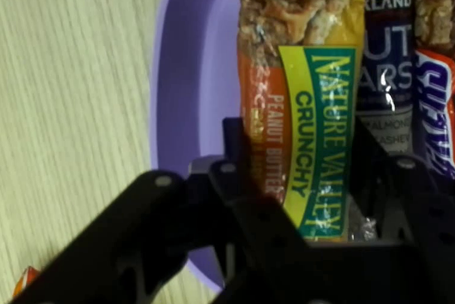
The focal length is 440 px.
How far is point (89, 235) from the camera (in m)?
0.10
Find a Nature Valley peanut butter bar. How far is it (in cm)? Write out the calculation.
Pixel: (302, 16)
Opposite edges: (241, 103), (354, 103)
Apparent size = 354 - 241 = 113 px
Real size ≈ 3.7 cm
Distance from the camera = focal length * real size / apparent size = 440 * 3.7 / 113 = 14.4 cm
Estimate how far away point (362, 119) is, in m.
0.17
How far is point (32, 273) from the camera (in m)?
0.25
